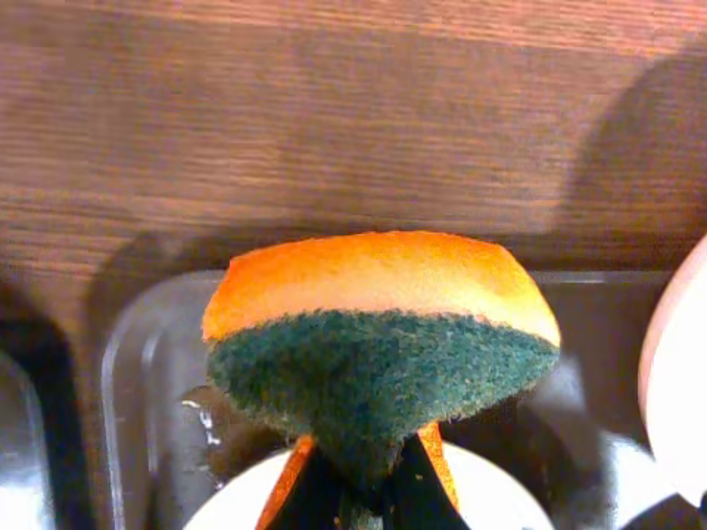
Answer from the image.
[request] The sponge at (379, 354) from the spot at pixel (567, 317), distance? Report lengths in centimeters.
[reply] 18 centimetres
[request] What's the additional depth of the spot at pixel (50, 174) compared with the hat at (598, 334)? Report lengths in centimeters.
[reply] This photo doesn't show any hat.
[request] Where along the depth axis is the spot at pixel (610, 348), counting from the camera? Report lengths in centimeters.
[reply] 22 centimetres
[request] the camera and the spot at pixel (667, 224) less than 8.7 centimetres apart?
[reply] no
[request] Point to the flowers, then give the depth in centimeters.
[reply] I can't spot any flowers.
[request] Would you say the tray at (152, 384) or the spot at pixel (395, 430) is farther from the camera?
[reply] the tray at (152, 384)
